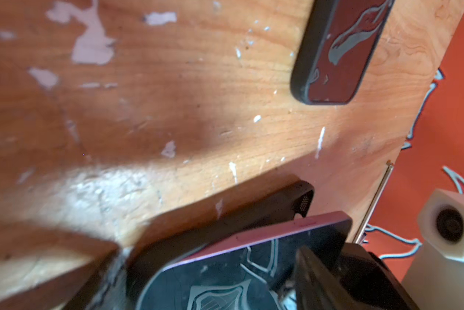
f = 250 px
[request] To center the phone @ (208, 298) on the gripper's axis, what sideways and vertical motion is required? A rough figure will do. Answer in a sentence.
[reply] I'd say 0 cm to the right and 3 cm down.
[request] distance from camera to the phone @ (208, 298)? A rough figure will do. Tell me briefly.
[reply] Maybe 12 cm.
